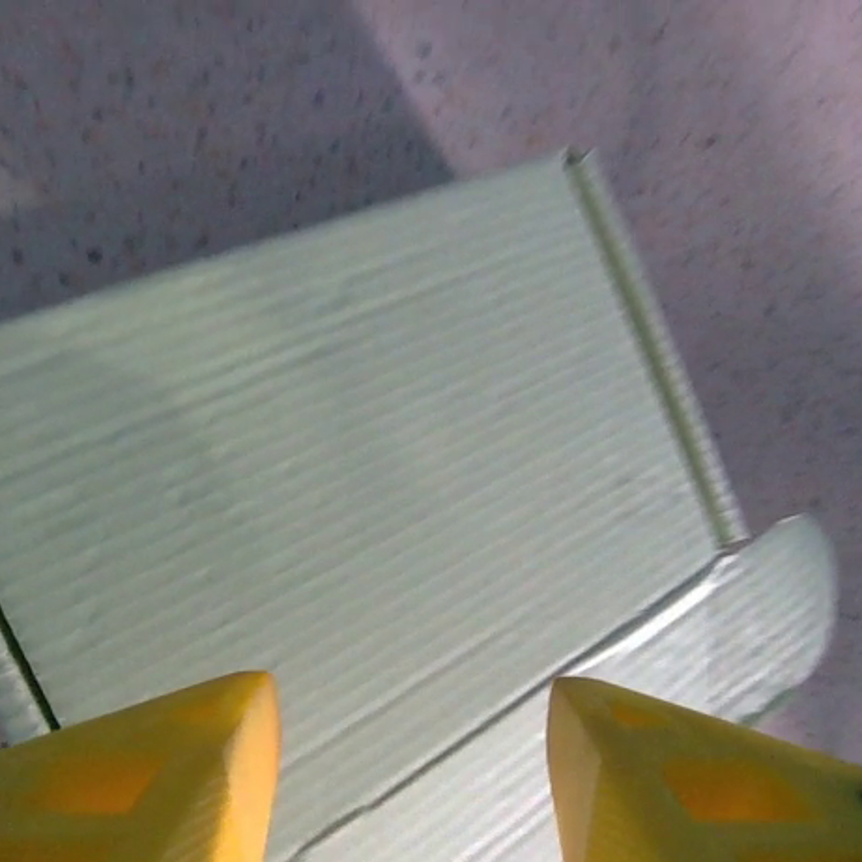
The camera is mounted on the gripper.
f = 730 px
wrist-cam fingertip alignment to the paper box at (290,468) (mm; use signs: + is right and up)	-22, 10
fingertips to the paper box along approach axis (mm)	47
